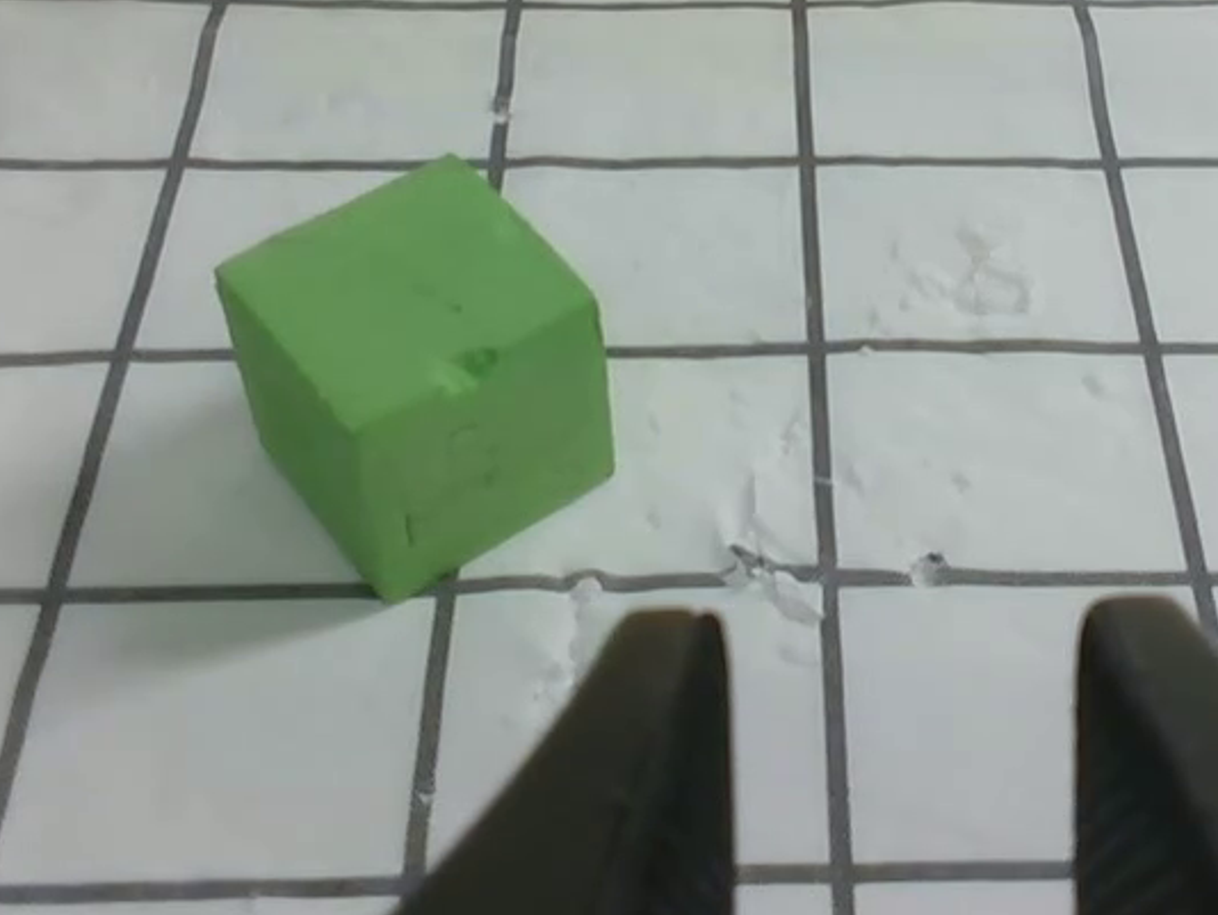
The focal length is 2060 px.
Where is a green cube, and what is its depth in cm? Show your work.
Location: (425, 373)
Edge pixels: (331, 210), (523, 528)
Size in the image = sqrt((523 - 331)^2 + (528 - 210)^2) = 371 px
True size ≈ 4.7 cm
Distance from the camera = focal length * true size / size in the image = 2060 * 4.7 / 371 = 26.1 cm
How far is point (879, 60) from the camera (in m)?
0.342
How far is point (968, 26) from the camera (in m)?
0.349
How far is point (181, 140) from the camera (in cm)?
32.2
